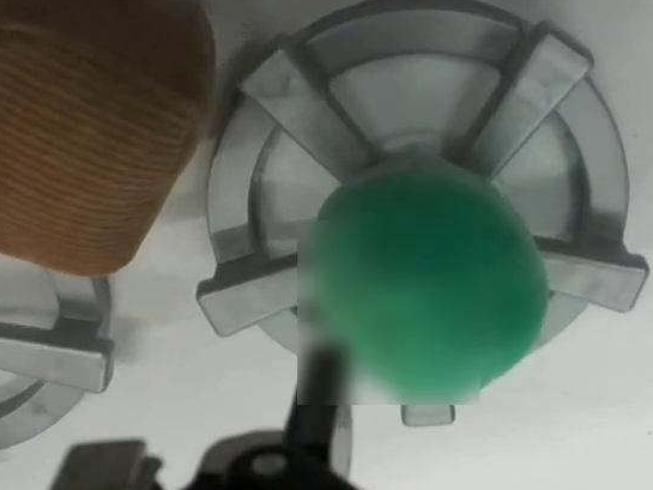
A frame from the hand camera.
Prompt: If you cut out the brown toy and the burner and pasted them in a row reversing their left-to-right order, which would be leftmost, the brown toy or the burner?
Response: the burner

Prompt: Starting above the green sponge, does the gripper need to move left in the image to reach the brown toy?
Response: yes

